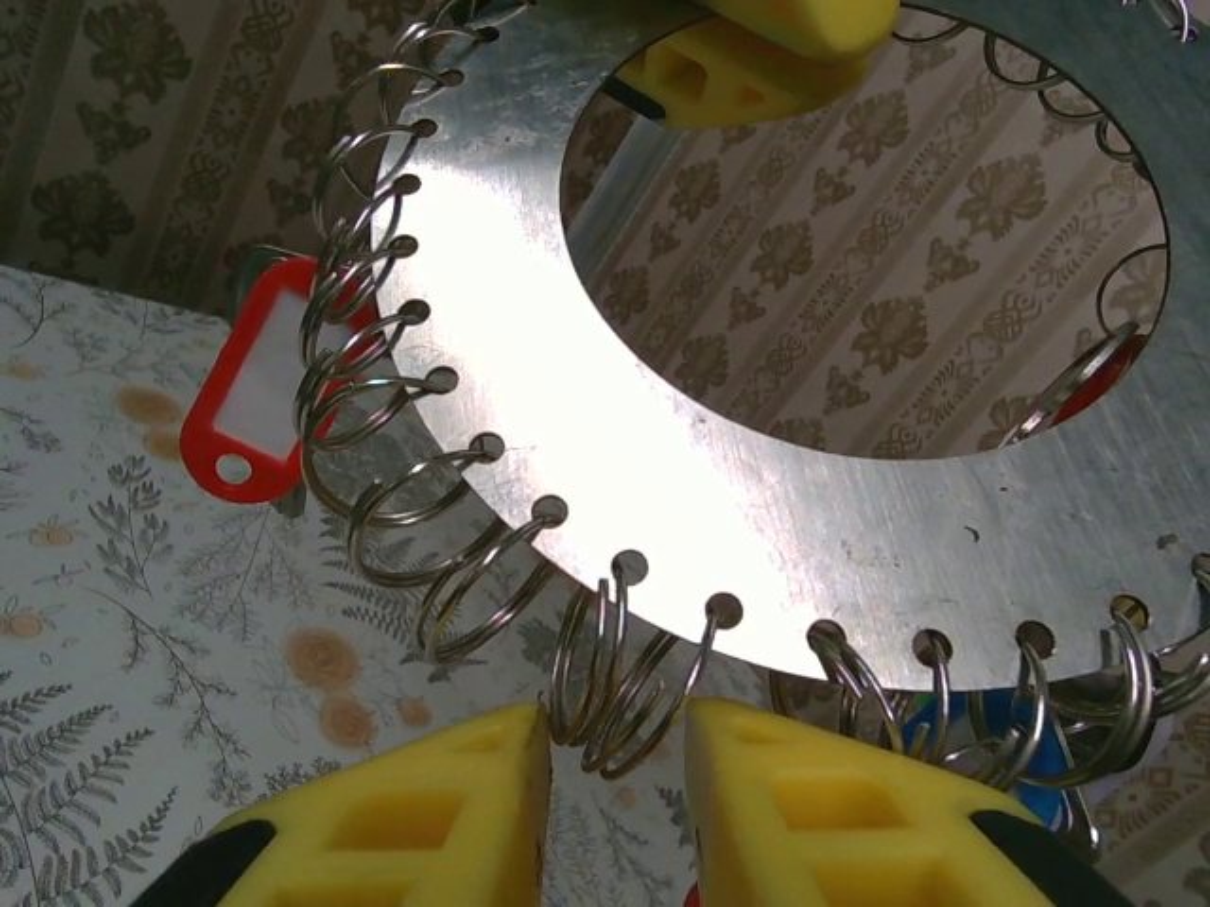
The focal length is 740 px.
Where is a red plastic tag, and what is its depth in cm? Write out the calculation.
Location: (241, 452)
Opposite edges: (238, 501), (251, 290)
Span in pixels = √((251 - 238)² + (501 - 290)²) = 211 px
Actual span ≈ 4.0 cm
Distance = focal length × actual span / span in pixels = 740 × 4.0 / 211 = 14.0 cm
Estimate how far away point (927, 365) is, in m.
0.620
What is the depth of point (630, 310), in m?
0.843
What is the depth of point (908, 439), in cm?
62.3
